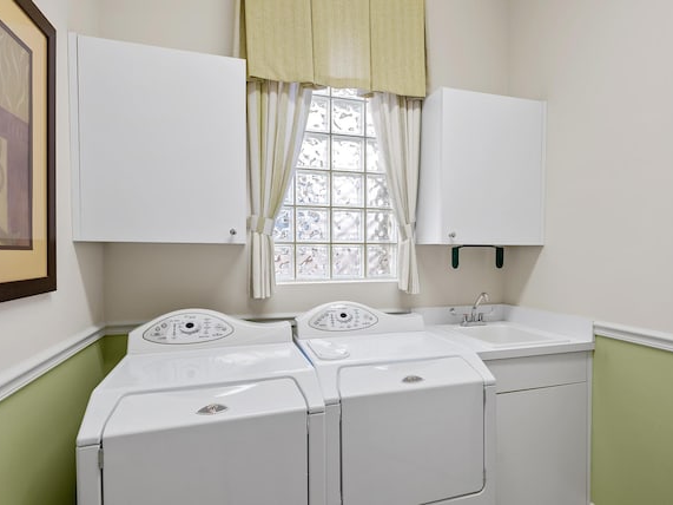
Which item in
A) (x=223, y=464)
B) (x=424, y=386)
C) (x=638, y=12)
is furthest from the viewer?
(x=638, y=12)

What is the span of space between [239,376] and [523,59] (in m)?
2.43

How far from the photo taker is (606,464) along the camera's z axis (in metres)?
1.84

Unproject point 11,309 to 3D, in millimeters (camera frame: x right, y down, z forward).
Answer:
(-880, 155, 1086)

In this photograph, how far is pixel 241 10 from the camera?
2.00 metres

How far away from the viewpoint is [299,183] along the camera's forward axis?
2.25 metres

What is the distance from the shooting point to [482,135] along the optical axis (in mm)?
2097

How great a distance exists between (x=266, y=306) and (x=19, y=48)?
141 cm

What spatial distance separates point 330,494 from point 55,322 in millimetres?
1100

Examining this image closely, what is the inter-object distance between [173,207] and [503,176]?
1.71 meters

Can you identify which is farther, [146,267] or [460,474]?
[146,267]

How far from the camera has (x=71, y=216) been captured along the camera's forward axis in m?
1.54

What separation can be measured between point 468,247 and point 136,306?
1.93 meters

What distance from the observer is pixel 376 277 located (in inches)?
93.2

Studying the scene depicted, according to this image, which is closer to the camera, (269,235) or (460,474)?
(460,474)

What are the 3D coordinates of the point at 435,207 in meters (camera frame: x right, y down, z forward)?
(0.54, -0.25, 2.10)

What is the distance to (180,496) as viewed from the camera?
1.12 meters

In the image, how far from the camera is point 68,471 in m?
1.50

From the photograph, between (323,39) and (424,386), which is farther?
(323,39)

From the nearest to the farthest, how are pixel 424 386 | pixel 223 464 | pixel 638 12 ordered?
pixel 223 464 → pixel 424 386 → pixel 638 12

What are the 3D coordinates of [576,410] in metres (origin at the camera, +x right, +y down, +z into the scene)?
(1.21, 0.79, 1.91)

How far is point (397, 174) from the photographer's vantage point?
2239mm

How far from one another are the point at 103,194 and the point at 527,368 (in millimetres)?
2032
